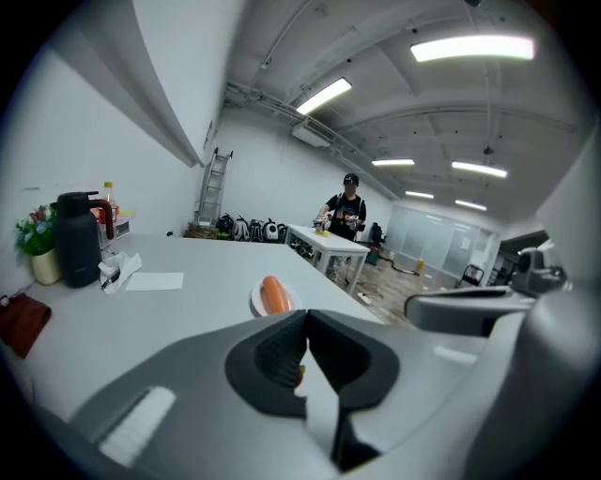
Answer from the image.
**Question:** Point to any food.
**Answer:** (274,293)

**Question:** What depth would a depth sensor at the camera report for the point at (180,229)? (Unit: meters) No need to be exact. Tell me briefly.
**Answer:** Around 1.7 meters.

